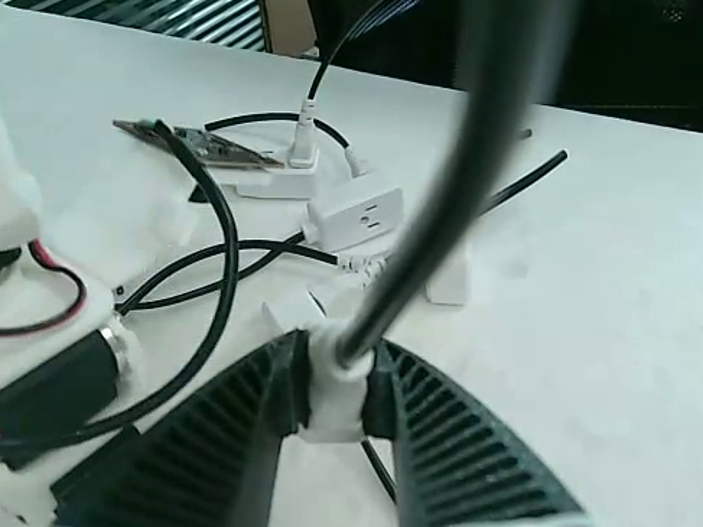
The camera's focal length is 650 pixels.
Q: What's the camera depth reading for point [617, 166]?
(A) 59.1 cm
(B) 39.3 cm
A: (B)
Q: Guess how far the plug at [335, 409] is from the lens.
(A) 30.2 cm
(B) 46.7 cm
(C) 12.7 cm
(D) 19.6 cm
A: (C)
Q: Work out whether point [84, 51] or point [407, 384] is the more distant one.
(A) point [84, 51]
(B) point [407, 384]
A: (A)
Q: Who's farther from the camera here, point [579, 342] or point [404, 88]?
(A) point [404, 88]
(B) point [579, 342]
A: (A)
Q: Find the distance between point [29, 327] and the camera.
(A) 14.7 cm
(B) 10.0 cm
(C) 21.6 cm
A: (A)
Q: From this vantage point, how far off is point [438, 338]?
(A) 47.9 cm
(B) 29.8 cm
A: (B)
